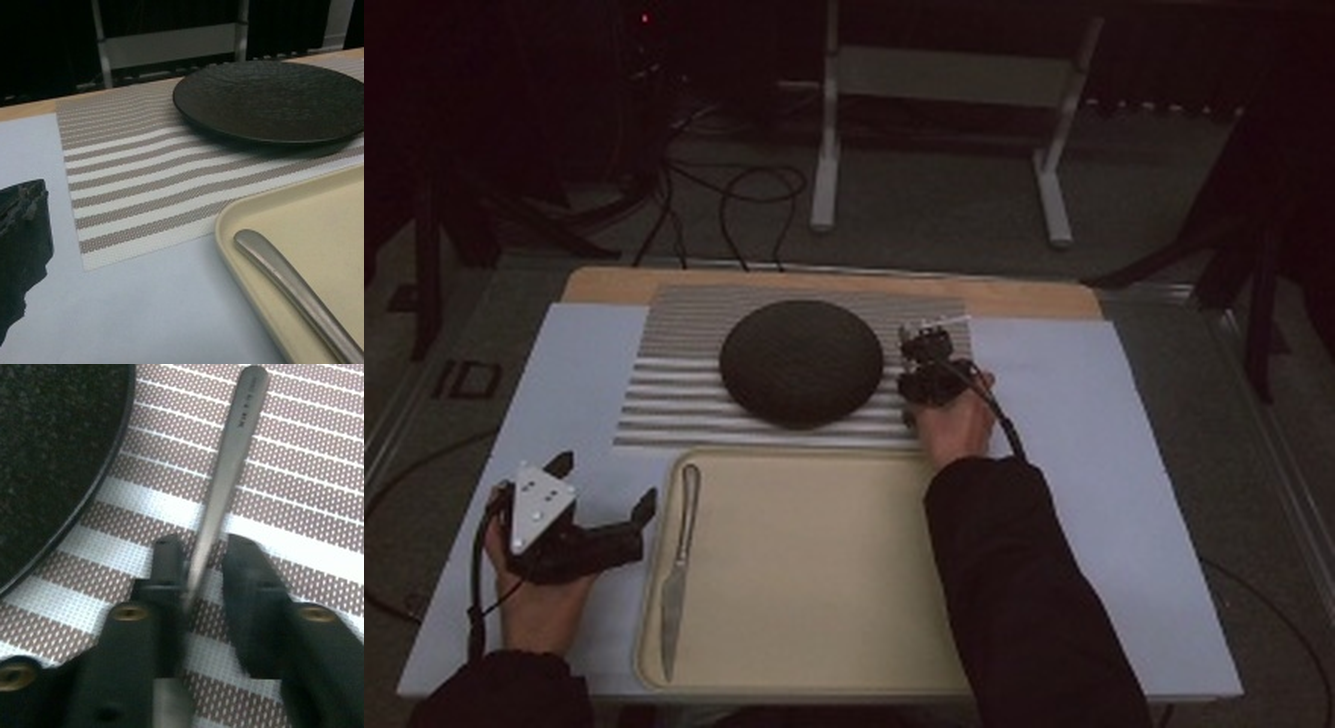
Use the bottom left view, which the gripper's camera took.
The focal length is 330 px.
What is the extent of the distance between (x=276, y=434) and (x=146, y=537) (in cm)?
7.0

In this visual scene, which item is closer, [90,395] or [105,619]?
[105,619]

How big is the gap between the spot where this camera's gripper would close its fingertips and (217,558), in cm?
1.7

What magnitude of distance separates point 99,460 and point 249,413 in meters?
0.068

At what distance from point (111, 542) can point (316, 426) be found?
3.84 inches

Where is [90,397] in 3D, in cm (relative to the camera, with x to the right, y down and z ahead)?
(-3.3, -5.3, 11.6)

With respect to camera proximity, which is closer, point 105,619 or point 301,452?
point 105,619

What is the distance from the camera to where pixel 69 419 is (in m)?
0.115

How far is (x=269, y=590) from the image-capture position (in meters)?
0.074

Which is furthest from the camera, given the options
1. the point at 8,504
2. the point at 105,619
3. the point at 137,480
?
the point at 137,480

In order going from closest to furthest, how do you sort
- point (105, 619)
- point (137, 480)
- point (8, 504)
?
point (105, 619), point (8, 504), point (137, 480)

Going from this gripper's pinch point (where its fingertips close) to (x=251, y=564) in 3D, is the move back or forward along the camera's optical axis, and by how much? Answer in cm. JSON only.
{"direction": "back", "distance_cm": 3.1}

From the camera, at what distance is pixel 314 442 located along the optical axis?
0.137 metres

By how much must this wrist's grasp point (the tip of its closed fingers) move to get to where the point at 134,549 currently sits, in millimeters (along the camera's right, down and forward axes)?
(-21, -5, 3)

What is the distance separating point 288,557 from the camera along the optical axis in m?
0.118

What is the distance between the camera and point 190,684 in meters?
0.100

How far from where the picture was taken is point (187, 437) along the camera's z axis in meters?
0.134

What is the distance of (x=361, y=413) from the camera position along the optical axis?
144mm

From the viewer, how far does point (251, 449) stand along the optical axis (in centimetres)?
13.4

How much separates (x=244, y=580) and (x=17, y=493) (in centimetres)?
7.7

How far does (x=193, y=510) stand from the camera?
121 millimetres

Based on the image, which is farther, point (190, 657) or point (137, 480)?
point (137, 480)

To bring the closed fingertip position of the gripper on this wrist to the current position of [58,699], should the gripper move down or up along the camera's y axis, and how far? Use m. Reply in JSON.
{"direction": "down", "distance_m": 0.021}

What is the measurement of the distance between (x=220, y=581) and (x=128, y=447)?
69 mm

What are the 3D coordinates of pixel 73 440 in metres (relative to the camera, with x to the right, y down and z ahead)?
(-0.037, -0.036, 0.110)

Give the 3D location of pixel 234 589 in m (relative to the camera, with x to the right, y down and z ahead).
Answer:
(0.013, 0.011, 0.084)

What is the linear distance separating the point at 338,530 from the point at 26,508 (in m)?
0.108
